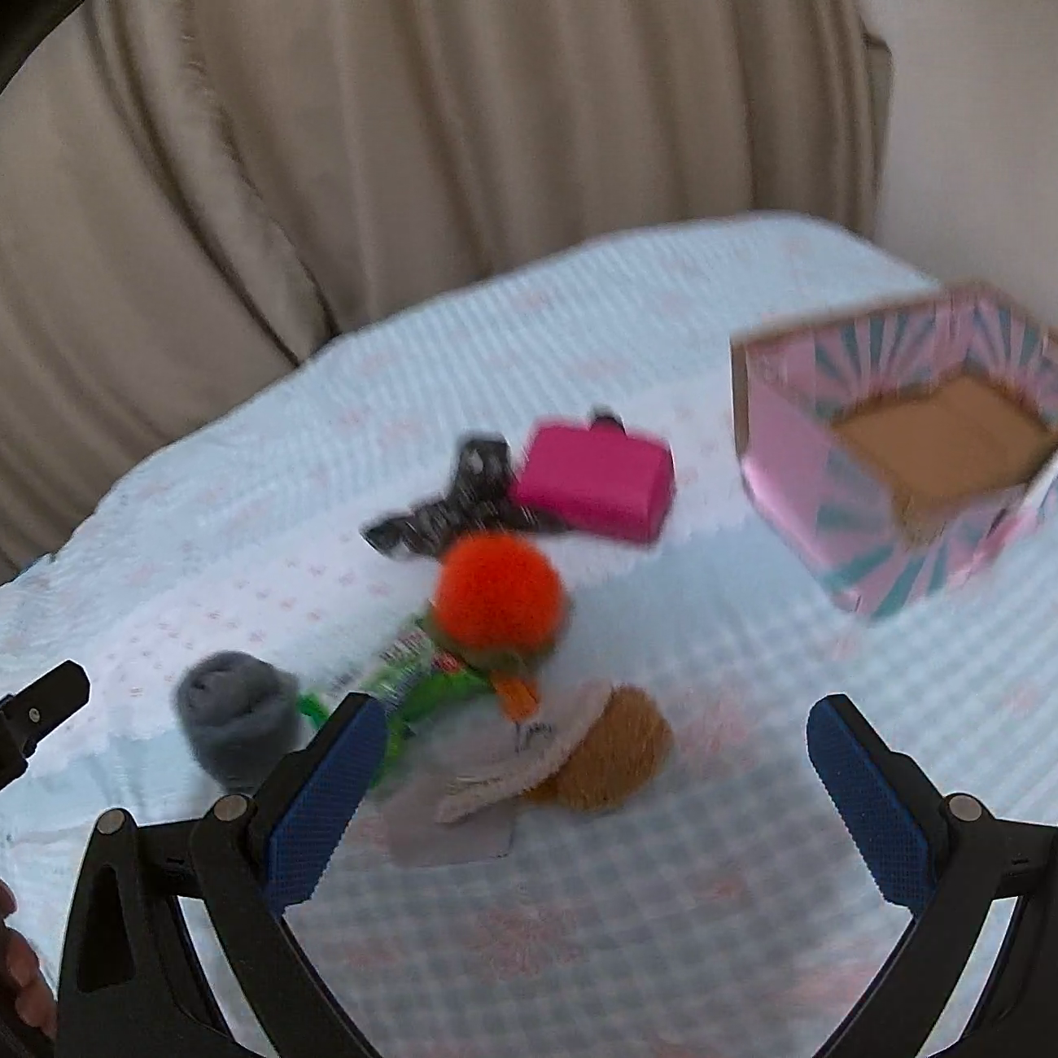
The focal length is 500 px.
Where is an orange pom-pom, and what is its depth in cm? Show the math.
Pixel: (500, 596)
Opposite edges: (436, 588), (563, 595)
Span in the image = √((563 - 436)² + (595 - 588)²) = 127 px
Real span ≈ 6.7 cm
Depth = focal length · real span / span in the image = 500 · 6.7 / 127 = 26.4 cm
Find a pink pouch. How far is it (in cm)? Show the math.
Pixel: (603, 479)
Opposite edges: (579, 529), (616, 425)
Span in the image = √((616 - 579)² + (529 - 425)²) = 110 px
Real span ≈ 7.1 cm
Depth = focal length · real span / span in the image = 500 · 7.1 / 110 = 32.3 cm
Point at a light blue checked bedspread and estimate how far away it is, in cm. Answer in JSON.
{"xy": [716, 916], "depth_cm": 17.9}
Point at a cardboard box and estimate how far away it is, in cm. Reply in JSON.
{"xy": [902, 439], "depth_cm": 31.8}
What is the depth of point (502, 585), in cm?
24.7
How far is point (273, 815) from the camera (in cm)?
6.3
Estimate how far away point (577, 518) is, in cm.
31.2
